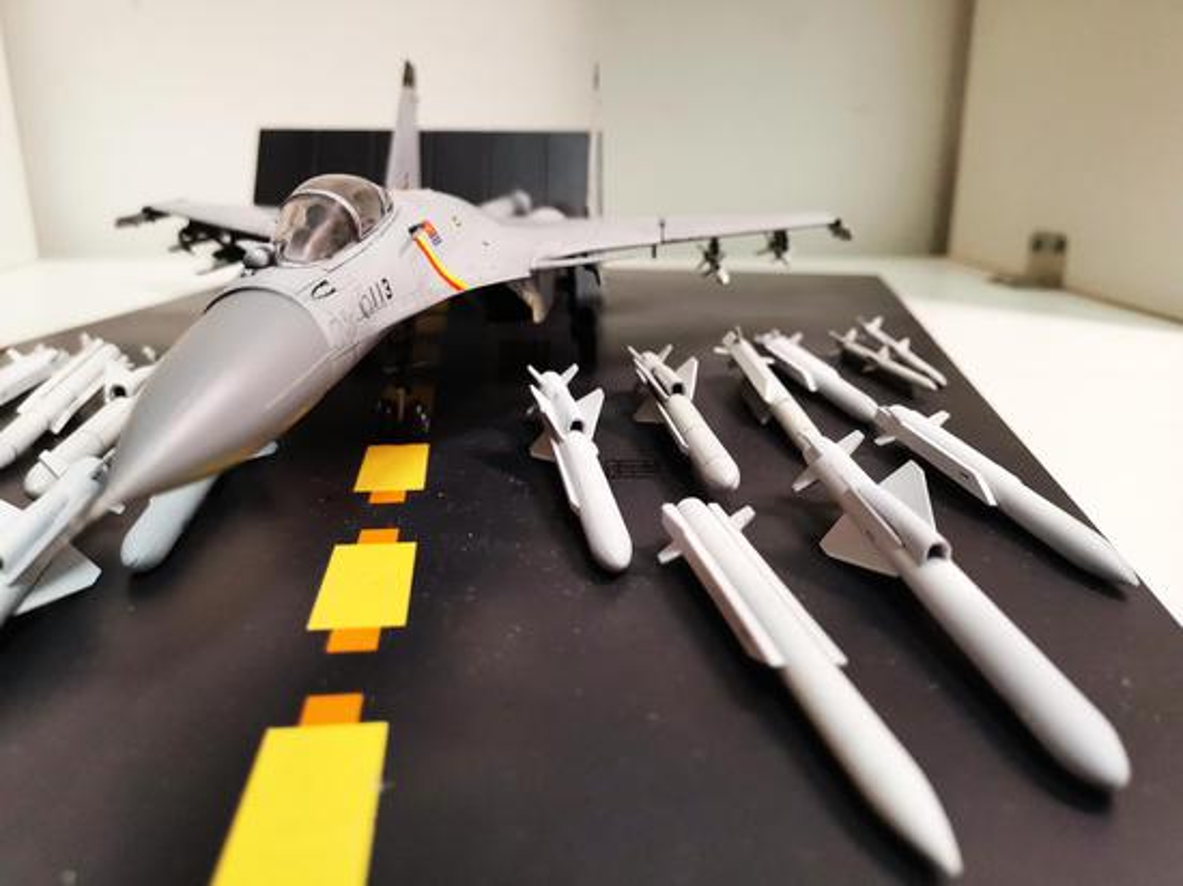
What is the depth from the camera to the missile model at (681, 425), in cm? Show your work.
Edge pixels: (667, 345), (723, 492)
True size parallel to the image plane: about 3.4 cm
Size in pixels = sqrt((723 - 667)^2 + (492 - 345)^2) = 157 px
Focal length: about 920 px
Depth = focal length * true size / size in pixels = 920 * 3.4 / 157 = 19.9 cm
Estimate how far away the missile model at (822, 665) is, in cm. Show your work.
Edge pixels: (662, 510), (963, 865)
True size parallel to the image plane: about 5.5 cm
Size in pixels = sqrt((963 - 662)^2 + (865 - 510)^2) = 465 px
Depth = focal length * true size / size in pixels = 920 * 5.5 / 465 = 10.9 cm
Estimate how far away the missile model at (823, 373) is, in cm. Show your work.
Edge pixels: (761, 333), (874, 423)
True size parallel to the image plane: about 3.6 cm
Size in pixels = sqrt((874 - 761)^2 + (423 - 333)^2) = 144 px
Depth = focal length * true size / size in pixels = 920 * 3.6 / 144 = 23.0 cm
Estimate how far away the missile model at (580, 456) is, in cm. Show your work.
Edge pixels: (572, 365), (612, 573)
True size parallel to the image plane: about 3.9 cm
Size in pixels = sqrt((612 - 572)^2 + (573 - 365)^2) = 212 px
Depth = focal length * true size / size in pixels = 920 * 3.9 / 212 = 16.9 cm
